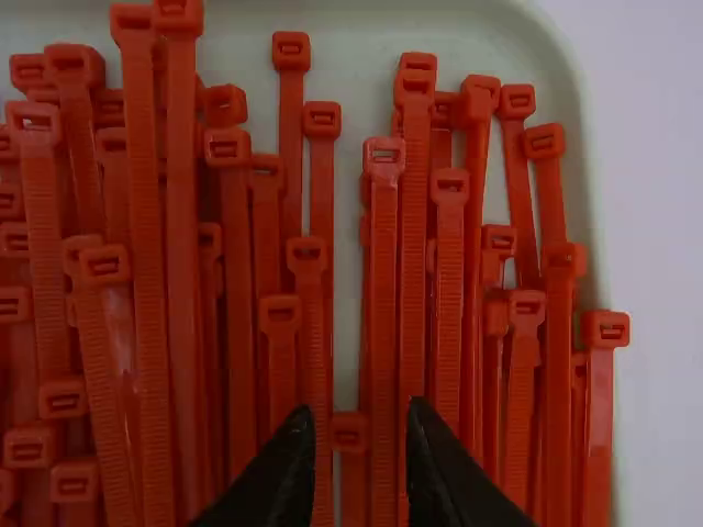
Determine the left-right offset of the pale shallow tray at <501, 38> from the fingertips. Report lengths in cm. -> 3.6cm to the right
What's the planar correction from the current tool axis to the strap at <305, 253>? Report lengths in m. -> 0.013m to the left; 0.031m up
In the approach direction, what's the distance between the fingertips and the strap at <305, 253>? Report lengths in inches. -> 0.9in
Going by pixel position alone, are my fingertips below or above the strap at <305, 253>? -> below
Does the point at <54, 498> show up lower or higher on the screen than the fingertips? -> lower
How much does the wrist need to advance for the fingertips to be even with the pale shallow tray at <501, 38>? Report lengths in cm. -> 5.6cm
